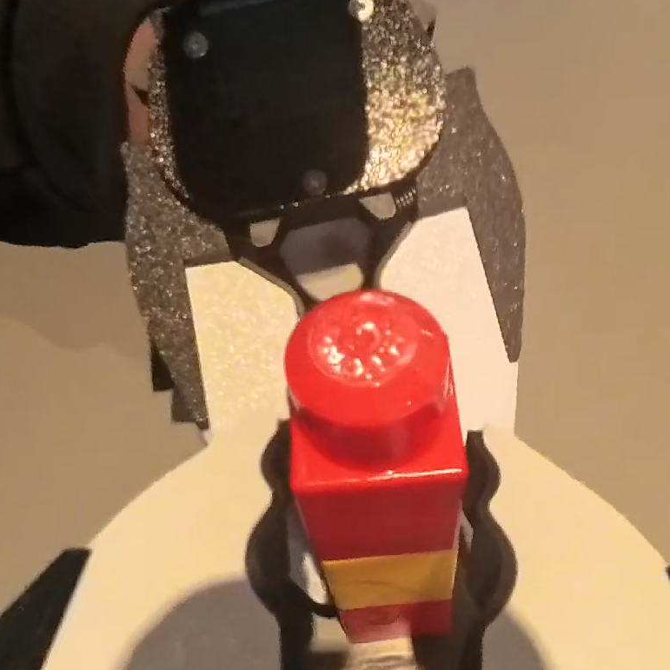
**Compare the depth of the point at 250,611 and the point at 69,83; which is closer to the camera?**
The point at 250,611.

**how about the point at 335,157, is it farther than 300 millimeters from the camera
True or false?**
False.

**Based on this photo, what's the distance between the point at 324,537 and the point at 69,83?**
223 millimeters.

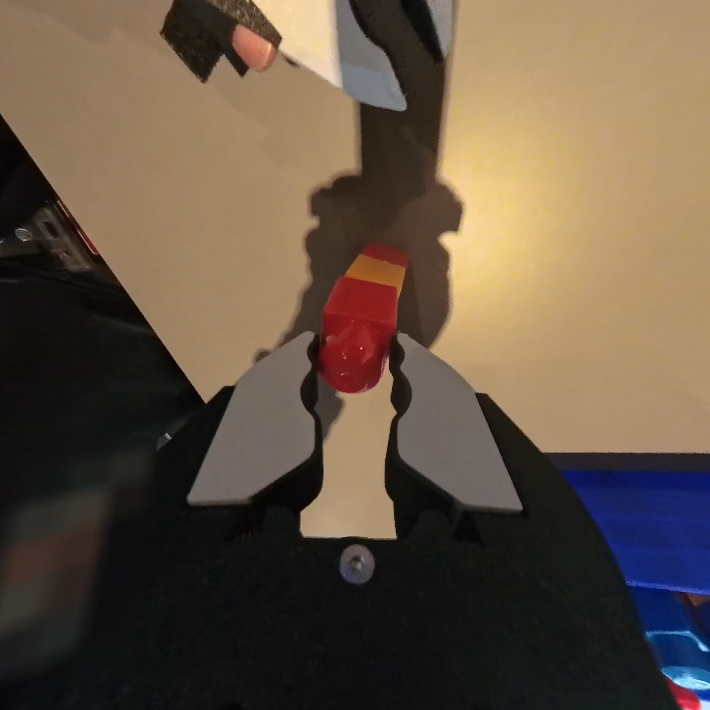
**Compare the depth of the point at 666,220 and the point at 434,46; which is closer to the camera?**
The point at 434,46.

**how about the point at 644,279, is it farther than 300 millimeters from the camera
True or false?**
False.

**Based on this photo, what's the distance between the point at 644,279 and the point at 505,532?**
228 millimeters.

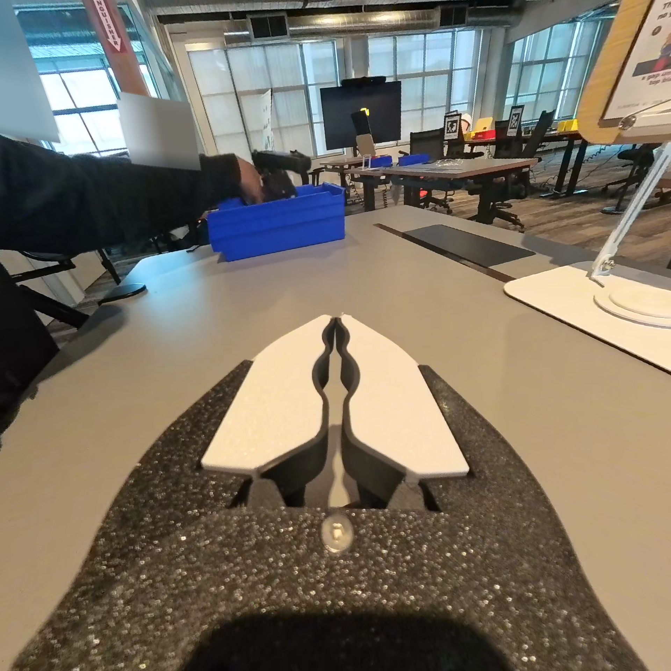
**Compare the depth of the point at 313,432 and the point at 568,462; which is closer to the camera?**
The point at 313,432.

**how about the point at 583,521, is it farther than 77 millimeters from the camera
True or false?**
True.

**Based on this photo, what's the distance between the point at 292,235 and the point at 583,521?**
595 millimeters.

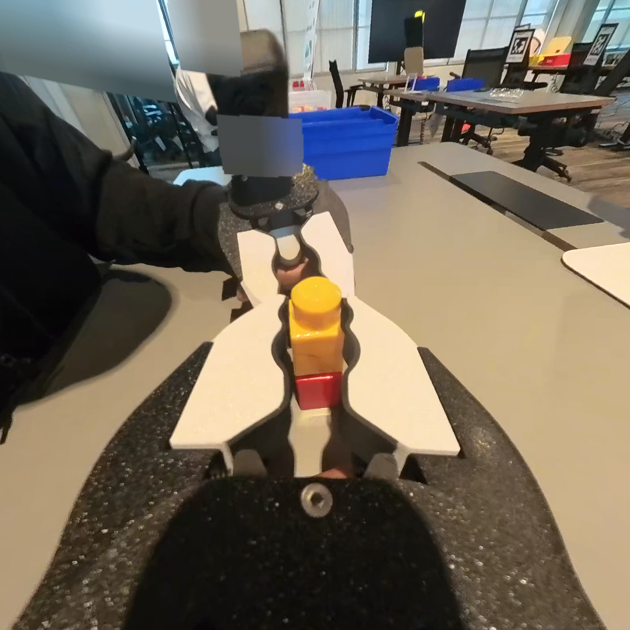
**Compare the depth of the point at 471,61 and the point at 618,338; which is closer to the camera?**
The point at 618,338.

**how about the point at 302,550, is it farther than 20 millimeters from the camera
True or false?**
True.

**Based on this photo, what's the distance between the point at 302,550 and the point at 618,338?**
321 millimeters.

